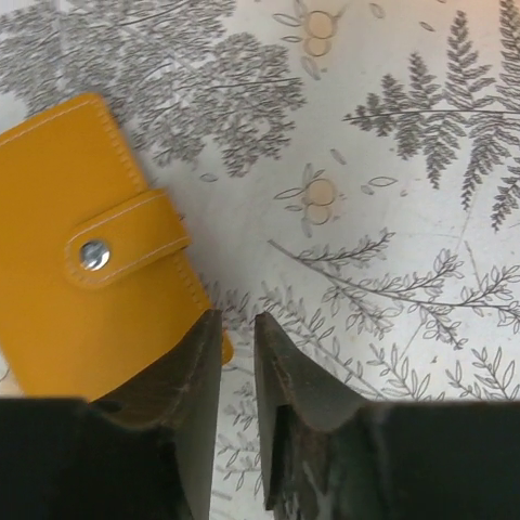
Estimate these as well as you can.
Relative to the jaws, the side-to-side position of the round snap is 4.7 cm left.
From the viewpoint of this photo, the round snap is 15.6 cm away.
